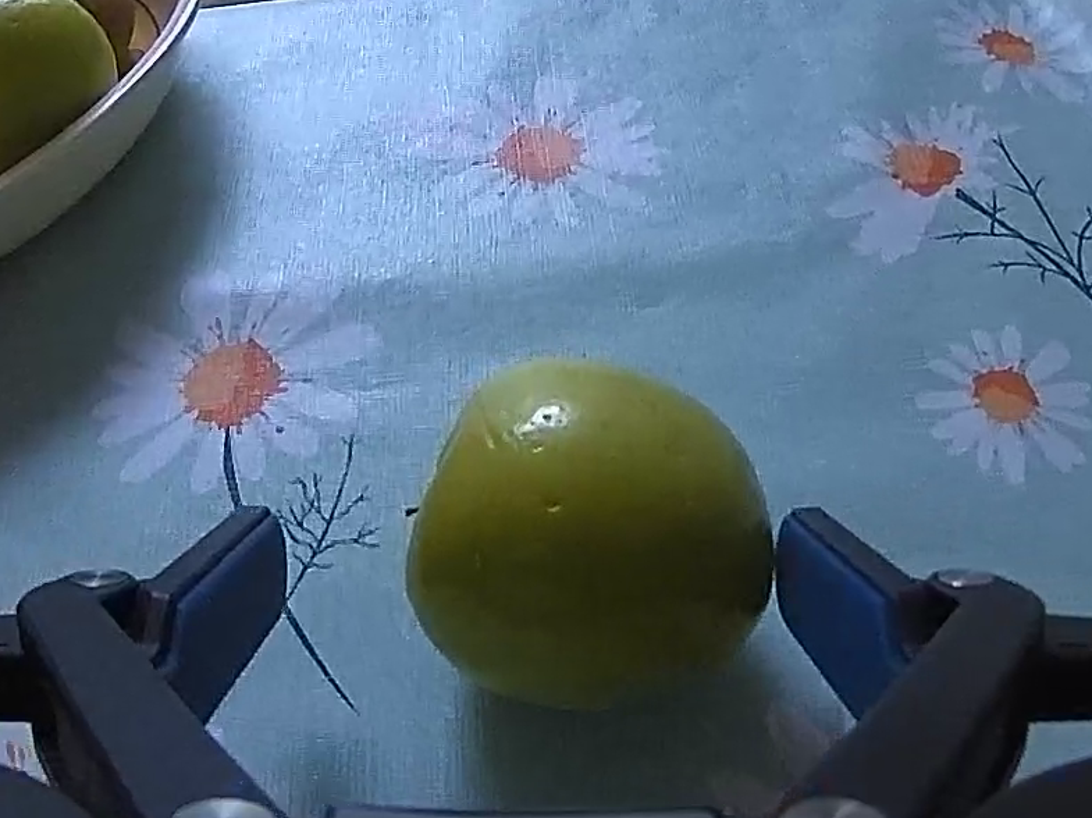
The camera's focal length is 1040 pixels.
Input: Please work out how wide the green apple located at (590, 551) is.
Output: ~4.6 centimeters
